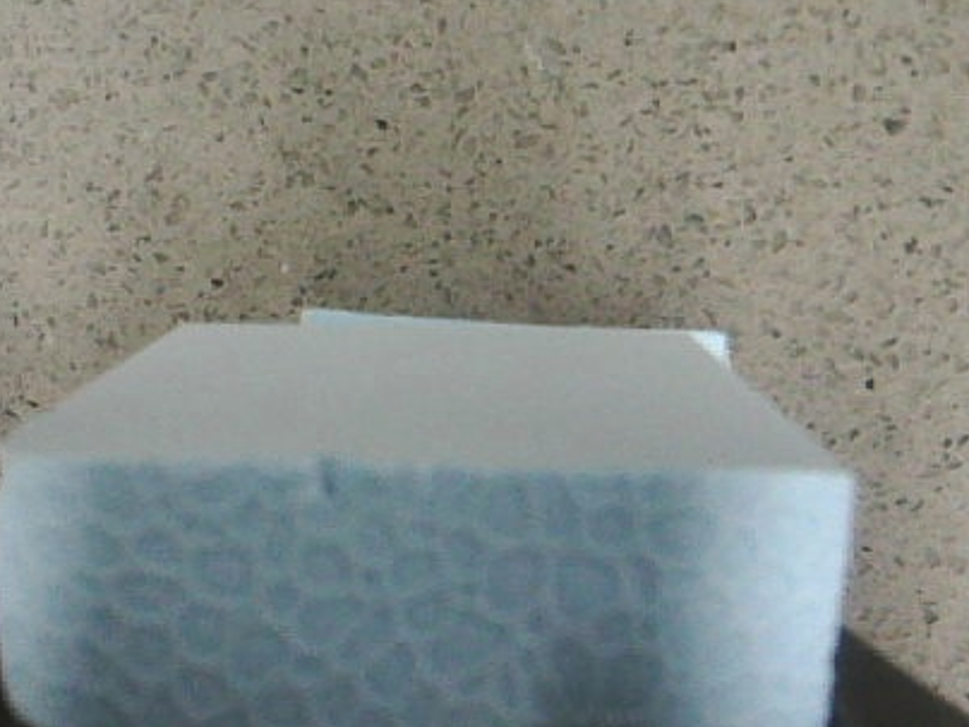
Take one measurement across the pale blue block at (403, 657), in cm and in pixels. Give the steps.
Real span ≈ 5.7 cm
Opposite edges: (3, 657), (831, 657)
Span in pixels = 831 − 3 = 828 px
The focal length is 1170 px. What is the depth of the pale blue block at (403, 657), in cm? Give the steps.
Depth = focal length × real span ÷ span in pixels = 1170 × 5.7 ÷ 828 = 8.1 cm
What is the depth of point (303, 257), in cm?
23.4
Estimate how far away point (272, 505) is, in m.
0.078
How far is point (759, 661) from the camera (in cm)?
8.1
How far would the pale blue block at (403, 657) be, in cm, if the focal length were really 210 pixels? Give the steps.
Depth = focal length × real span ÷ span in pixels = 210 × 5.7 ÷ 828 = 1.4 cm
